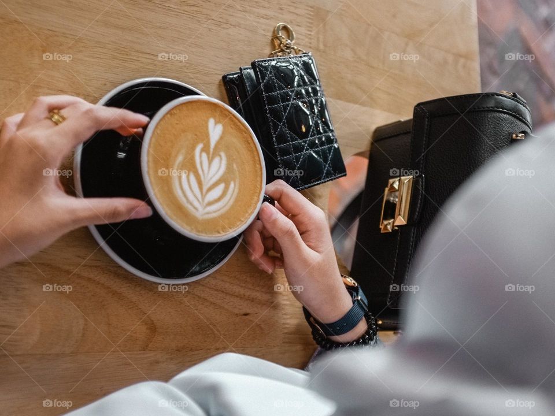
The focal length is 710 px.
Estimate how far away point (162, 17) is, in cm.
53.9
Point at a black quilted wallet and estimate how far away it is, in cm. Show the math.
Location: (288, 119)
Endpoints: (256, 60), (321, 182)
Apparent size = √((321 − 256)² + (182 − 60)²) = 138 px
True size ≈ 11.0 cm
Distance from the camera = focal length × true size / apparent size = 710 × 11.0 / 138 = 56.6 cm
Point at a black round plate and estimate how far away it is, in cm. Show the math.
Location: (125, 178)
Endpoints: (111, 92), (166, 281)
Apparent size = √((166 − 111)² + (281 − 92)²) = 197 px
True size ≈ 13.8 cm
Distance from the camera = focal length × true size / apparent size = 710 × 13.8 / 197 = 49.7 cm
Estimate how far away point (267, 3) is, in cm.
58.9
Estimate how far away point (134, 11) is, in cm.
52.8
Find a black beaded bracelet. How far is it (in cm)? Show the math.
Location: (359, 341)
Endpoints: (316, 343), (377, 330)
Apparent size = √((377 − 316)² + (343 − 330)²) = 62 px
True size ≈ 5.1 cm
Distance from the camera = focal length × true size / apparent size = 710 × 5.1 / 62 = 58.4 cm
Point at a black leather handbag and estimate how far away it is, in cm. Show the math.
Location: (424, 183)
Endpoints: (359, 283), (486, 93)
Apparent size = √((486 − 359)² + (283 − 93)²) = 229 px
True size ≈ 19.0 cm
Distance from the camera = focal length × true size / apparent size = 710 × 19.0 / 229 = 58.9 cm
